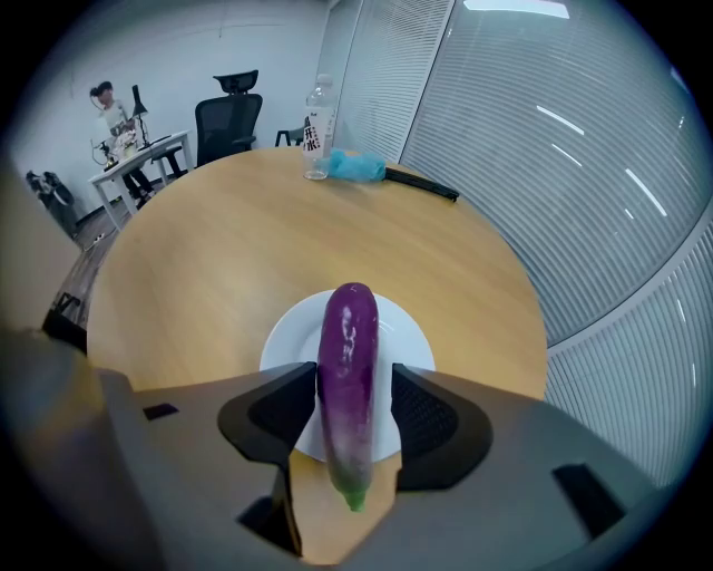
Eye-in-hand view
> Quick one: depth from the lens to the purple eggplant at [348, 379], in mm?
103
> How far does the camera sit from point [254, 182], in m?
0.324
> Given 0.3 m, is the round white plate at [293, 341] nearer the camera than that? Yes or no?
Yes
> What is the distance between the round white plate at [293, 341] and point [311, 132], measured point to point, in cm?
39.5
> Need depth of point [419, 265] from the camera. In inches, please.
10.1
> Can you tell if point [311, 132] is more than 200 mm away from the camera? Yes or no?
Yes
